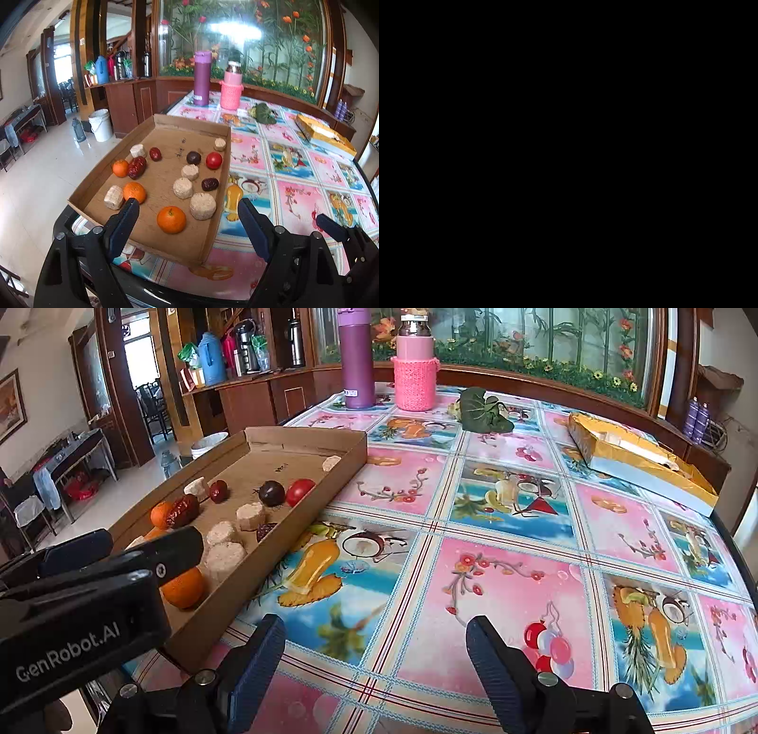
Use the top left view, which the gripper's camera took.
- Between the shallow cardboard tray at pixel (189, 122) and the pink knit-covered bottle at pixel (231, 89), which is nearer the lens?
= shallow cardboard tray
- open gripper how much for the red tomato at pixel (214, 160) in inches?
= 1.2
- I want to know how far the dark plum at pixel (193, 158) is from the camera. Use inches.
= 10.3
